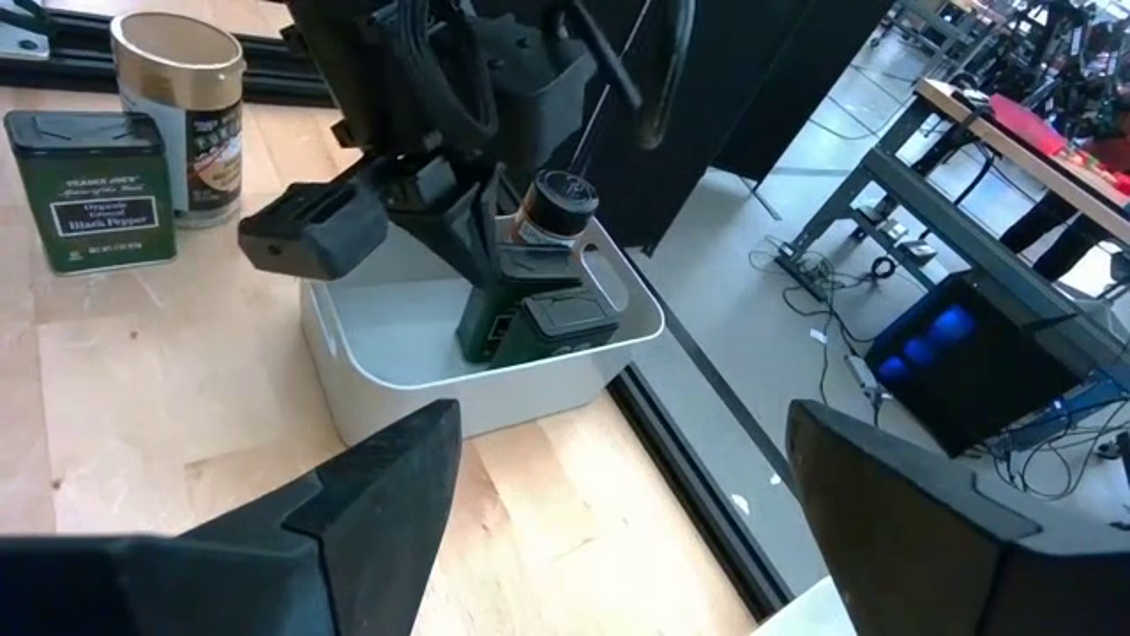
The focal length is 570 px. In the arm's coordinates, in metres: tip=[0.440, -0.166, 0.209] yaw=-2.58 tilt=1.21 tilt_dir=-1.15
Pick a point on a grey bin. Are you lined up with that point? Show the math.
Grey bin: at (382, 315)
Spot straight below the gripper: below the picture
Offset right in the picture ≈ -0.071 m
Offset up in the picture ≈ 0.210 m
Picture right, in the arm's axes = (cos(yaw), sin(yaw)) = (cos(-2.58), sin(-2.58)) = (-0.846, -0.533)
Picture up, in the arm's axes = (-sin(yaw), cos(yaw)) = (0.533, -0.846)
Move = offset right × picture right + offset up × picture up = -0.071 × (-0.846, -0.533) + 0.210 × (0.533, -0.846) = (0.172, -0.140) m
Goal = tip + move = (0.440, -0.166) + (0.172, -0.140) = (0.612, -0.306) m
Distance to move = √(0.172² + (-0.140)²) = 0.222 m
Lined up (within 0.02 m)? 0.222 ≥ 0.02, so no
